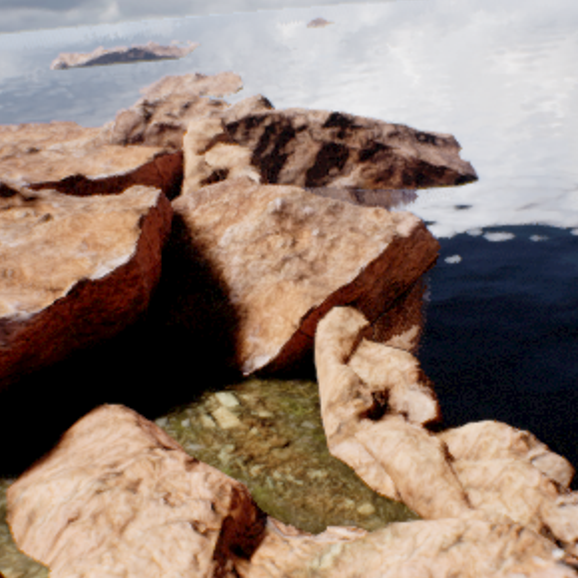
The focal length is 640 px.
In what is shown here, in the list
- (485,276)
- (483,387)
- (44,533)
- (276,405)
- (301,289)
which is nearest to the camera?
(44,533)

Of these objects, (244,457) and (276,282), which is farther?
(276,282)

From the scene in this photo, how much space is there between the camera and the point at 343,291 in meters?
50.4

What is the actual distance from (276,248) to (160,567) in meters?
37.4

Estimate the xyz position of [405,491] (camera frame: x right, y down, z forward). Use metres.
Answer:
(6.41, 11.13, 34.81)

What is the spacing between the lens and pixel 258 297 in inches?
2066

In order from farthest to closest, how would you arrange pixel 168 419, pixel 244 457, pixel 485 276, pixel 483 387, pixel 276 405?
1. pixel 485 276
2. pixel 483 387
3. pixel 276 405
4. pixel 168 419
5. pixel 244 457

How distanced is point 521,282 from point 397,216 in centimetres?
1462

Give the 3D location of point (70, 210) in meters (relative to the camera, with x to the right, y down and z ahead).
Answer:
(-20.51, -7.35, 60.10)

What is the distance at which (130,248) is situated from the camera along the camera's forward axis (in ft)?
153

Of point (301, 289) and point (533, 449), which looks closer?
point (533, 449)

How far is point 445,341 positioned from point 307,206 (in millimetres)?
18900

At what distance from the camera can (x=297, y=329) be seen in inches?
1896

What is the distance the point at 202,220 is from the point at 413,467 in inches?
1567

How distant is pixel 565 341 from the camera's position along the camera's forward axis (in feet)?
171

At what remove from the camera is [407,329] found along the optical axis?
5538 cm

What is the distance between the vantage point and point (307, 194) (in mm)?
64392

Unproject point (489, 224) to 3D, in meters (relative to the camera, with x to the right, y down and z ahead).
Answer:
(23.65, -7.57, 75.48)

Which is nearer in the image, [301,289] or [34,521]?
[34,521]

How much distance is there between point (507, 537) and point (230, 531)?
445 inches

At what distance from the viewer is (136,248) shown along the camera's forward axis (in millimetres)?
46879

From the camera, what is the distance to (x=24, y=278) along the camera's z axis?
1761 inches

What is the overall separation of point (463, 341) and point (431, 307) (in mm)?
6164
